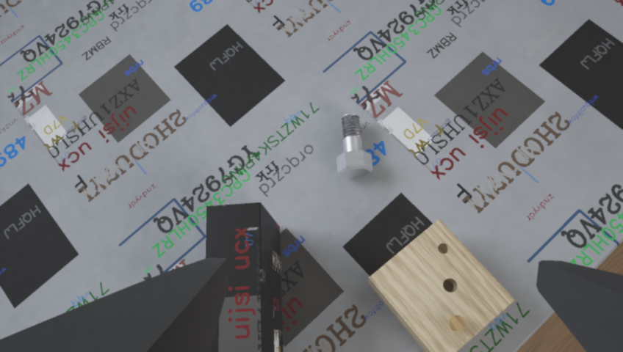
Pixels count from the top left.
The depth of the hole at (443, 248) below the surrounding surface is 6 millimetres.
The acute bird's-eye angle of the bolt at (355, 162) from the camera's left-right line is 87°.
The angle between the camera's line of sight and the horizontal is 71°.
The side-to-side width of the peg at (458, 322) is 10 millimetres.
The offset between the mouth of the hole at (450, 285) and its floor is 14 millimetres.
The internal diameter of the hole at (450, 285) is 10 millimetres.
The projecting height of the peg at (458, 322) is 8 millimetres.
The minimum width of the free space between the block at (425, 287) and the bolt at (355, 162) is 65 millimetres.
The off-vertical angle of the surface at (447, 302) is 90°.
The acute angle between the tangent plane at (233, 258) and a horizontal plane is 0°.
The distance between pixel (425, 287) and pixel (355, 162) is 111 millimetres.
